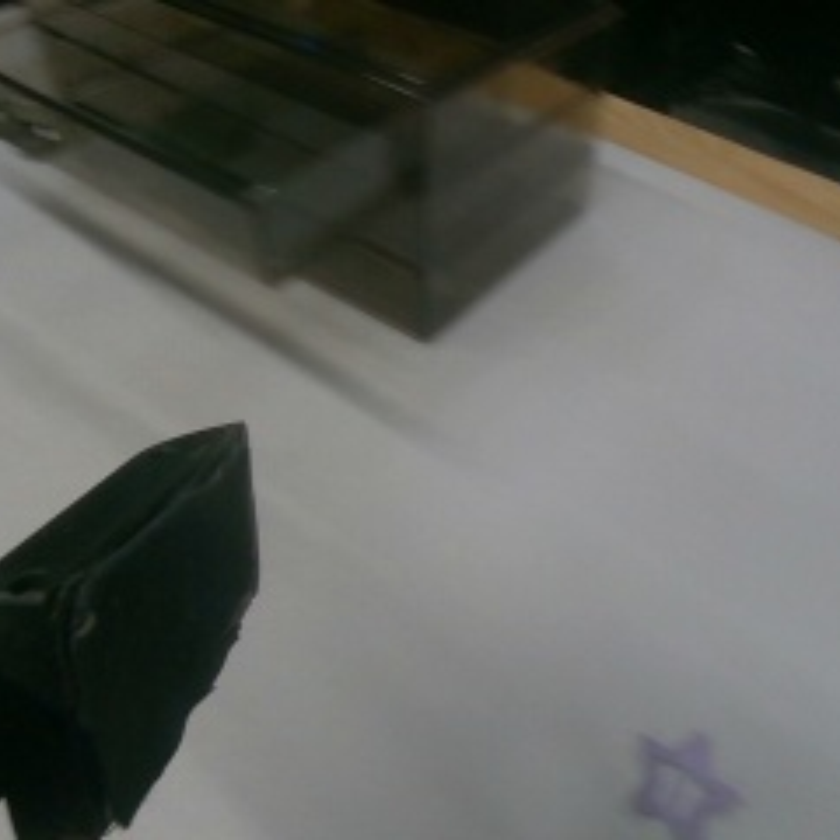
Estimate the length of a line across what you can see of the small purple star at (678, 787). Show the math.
Real span ≈ 2.6 cm
Edge pixels: (638, 787), (733, 787)
Span in the image = 733 - 638 = 95 px
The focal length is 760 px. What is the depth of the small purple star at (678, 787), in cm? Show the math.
Depth = focal length × real span / span in the image = 760 × 2.6 / 95 = 20.8 cm
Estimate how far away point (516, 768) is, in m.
0.20
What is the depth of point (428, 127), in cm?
25.2
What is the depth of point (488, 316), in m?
0.33
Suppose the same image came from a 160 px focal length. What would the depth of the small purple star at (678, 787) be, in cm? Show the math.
Depth = focal length × real span / span in the image = 160 × 2.6 / 95 = 4.4 cm
